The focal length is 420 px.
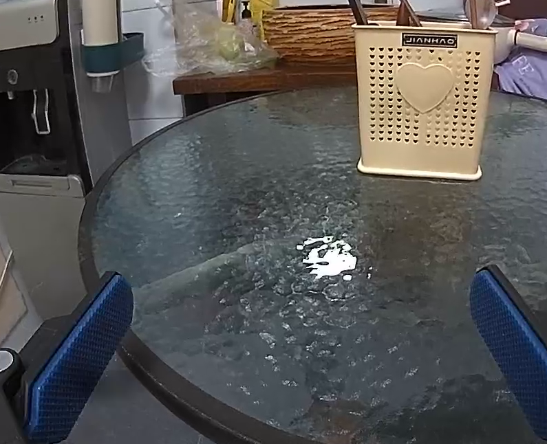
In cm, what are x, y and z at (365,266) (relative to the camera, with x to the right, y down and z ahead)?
(6.7, 3.4, 30.8)

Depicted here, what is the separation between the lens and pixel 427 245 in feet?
1.053

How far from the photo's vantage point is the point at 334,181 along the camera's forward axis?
43.3 centimetres

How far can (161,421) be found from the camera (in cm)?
93.3

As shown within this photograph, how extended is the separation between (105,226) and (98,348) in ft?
0.993

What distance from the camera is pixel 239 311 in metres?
0.278

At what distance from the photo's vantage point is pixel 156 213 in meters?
0.400

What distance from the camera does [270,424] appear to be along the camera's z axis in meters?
0.197

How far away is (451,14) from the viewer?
2.893 feet

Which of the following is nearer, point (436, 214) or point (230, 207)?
point (436, 214)

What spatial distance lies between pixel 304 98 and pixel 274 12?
0.370m

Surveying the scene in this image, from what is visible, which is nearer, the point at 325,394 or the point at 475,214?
the point at 325,394

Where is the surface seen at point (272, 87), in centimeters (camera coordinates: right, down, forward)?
(-0.3, -31.0, 94.6)

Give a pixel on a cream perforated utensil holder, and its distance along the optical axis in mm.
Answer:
[422,101], 378 mm

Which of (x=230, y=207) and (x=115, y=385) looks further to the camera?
(x=115, y=385)

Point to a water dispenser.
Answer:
(36, 93)

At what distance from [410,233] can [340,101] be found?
1.384 ft

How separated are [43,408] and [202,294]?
0.222m

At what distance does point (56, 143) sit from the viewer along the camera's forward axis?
87.8 centimetres

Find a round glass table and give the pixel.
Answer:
[235, 209]
